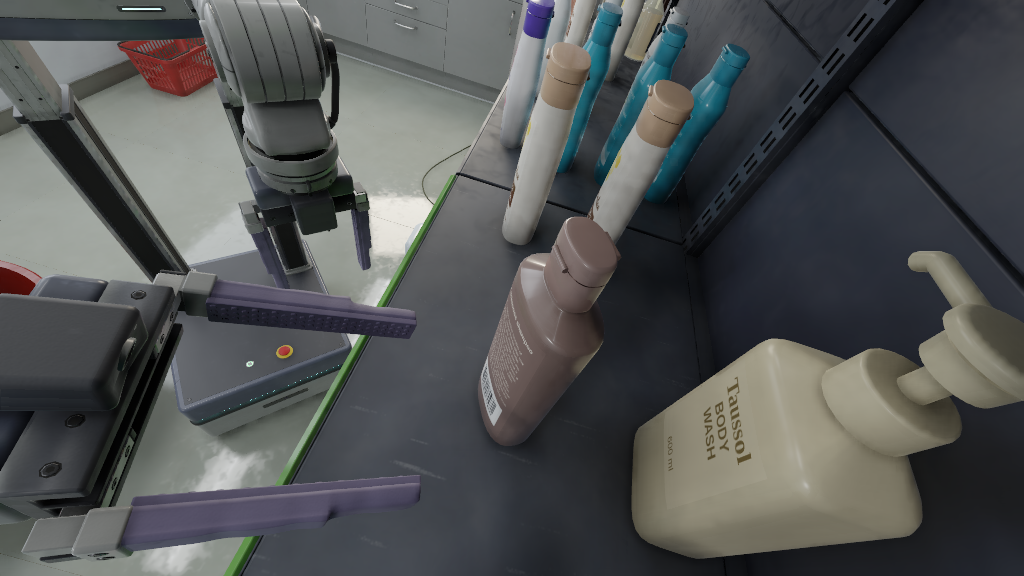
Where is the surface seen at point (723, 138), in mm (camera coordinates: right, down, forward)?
(283, -200, 508)

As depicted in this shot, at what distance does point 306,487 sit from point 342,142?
103.21 inches

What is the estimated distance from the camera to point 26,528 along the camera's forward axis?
1045mm

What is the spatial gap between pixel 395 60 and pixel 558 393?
3487 mm

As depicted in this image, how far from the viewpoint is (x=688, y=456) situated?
22.9 centimetres

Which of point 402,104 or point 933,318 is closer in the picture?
point 933,318

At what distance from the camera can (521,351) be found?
7.82 inches

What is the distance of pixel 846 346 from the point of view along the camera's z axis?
24.8cm

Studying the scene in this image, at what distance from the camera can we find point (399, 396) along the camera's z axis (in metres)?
0.29

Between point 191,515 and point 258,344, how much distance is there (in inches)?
51.64

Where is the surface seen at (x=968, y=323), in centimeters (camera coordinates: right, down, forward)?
(15.3, 1.2, 12.7)

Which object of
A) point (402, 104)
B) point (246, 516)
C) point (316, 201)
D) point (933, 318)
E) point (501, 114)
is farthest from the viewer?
point (402, 104)

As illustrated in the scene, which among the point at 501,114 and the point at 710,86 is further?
the point at 501,114

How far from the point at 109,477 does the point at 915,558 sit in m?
0.34

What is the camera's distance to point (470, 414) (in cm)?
29.5

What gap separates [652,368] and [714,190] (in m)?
0.27

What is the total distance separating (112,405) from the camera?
0.13 meters

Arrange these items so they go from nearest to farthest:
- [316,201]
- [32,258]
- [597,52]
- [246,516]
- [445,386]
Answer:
[246,516] < [445,386] < [316,201] < [597,52] < [32,258]

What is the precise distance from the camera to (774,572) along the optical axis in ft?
0.82

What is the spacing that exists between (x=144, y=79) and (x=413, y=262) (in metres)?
3.18

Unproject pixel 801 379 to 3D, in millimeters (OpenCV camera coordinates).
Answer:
(137, 43, 180)

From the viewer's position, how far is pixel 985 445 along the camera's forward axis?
169 millimetres

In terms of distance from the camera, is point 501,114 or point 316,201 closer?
point 316,201
